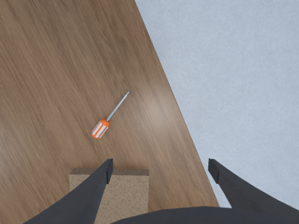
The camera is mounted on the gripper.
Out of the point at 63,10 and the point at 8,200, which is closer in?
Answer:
the point at 63,10
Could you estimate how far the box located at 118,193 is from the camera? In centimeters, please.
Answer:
roughly 43.9 centimetres
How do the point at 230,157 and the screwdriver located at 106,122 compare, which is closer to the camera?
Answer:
the screwdriver located at 106,122
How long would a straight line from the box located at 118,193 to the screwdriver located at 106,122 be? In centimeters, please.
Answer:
roughly 17.4 centimetres
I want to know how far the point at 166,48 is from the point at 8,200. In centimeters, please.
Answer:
roughly 99.1 centimetres
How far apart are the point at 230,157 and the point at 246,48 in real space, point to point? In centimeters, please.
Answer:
roughly 70.9 centimetres
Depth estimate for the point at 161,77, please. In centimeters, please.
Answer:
roughly 42.4 centimetres
